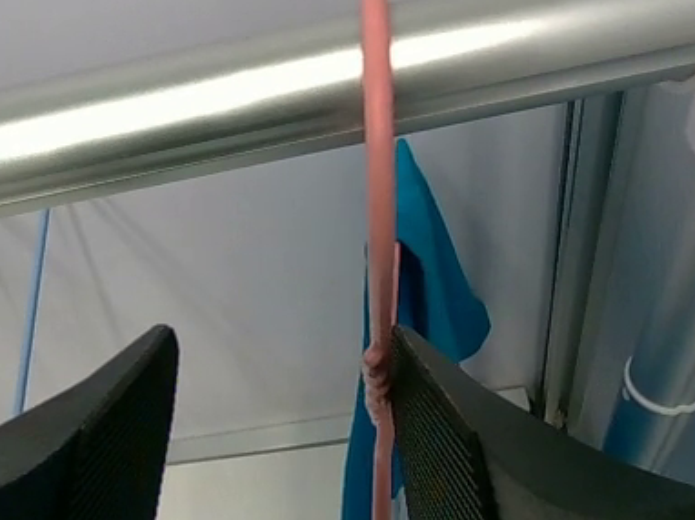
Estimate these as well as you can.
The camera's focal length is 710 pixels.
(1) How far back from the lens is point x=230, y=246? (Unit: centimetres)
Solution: Its depth is about 43.8 centimetres.
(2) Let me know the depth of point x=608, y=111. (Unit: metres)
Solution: Roughly 0.353 metres.
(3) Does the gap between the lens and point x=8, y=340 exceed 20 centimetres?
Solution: Yes
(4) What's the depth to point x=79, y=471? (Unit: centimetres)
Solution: Looks like 7.8 centimetres.
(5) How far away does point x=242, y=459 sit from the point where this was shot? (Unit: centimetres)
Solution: Its depth is about 61.1 centimetres.
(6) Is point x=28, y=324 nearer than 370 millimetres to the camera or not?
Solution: No
